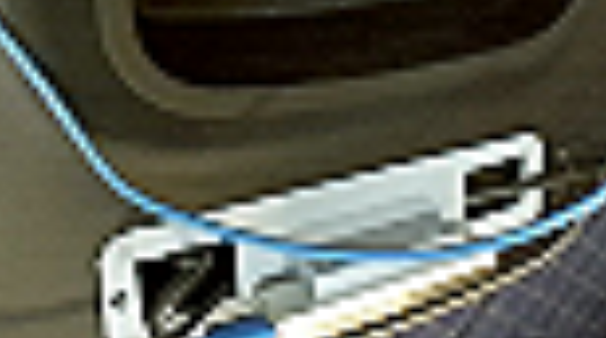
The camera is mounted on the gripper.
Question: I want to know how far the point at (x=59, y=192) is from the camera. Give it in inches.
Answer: Around 9.8 inches.

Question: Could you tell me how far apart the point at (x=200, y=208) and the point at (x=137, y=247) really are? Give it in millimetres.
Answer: roughly 27 millimetres

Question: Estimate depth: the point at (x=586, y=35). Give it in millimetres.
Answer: The point at (x=586, y=35) sits about 344 millimetres away.

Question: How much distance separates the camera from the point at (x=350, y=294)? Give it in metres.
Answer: Depth: 0.286 metres.

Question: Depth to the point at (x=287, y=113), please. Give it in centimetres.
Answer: Maybe 27.6 centimetres.

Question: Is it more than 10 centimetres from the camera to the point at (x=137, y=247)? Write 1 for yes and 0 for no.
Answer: 1

